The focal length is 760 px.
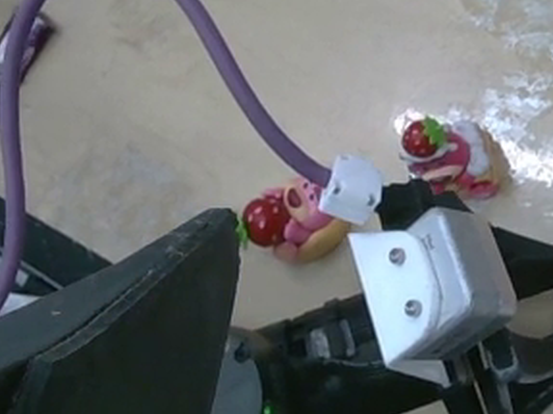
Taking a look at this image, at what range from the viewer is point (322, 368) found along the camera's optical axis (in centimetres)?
32.8

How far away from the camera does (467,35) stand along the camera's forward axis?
0.48m

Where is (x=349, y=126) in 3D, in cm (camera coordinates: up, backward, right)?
(5.5, -51.3, 5.0)

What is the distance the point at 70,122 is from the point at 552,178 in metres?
0.41

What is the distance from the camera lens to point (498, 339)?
292mm

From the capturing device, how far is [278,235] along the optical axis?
475 millimetres

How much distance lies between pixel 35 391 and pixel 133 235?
0.52 meters

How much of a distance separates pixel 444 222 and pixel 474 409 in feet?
0.40

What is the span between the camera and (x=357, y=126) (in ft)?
1.67

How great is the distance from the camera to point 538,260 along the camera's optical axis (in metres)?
0.35

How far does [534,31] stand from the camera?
449 millimetres

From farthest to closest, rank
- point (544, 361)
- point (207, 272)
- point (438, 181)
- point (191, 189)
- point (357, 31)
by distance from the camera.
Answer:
point (191, 189) → point (357, 31) → point (438, 181) → point (544, 361) → point (207, 272)

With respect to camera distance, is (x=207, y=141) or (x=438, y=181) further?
(x=207, y=141)

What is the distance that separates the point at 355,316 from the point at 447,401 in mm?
53

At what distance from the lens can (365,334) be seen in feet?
1.08

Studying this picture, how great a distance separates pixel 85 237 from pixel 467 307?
436 mm

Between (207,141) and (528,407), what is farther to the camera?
(207,141)

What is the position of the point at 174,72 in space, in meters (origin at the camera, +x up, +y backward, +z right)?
(0.107, -0.615, -0.079)

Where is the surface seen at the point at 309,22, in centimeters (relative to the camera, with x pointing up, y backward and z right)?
(13.5, -55.2, 2.4)

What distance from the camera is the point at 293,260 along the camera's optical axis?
0.49 meters

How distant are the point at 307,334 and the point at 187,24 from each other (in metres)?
0.36

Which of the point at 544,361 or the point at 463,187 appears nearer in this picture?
the point at 544,361

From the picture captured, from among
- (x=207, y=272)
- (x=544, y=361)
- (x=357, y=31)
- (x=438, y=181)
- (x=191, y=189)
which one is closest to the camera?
(x=207, y=272)
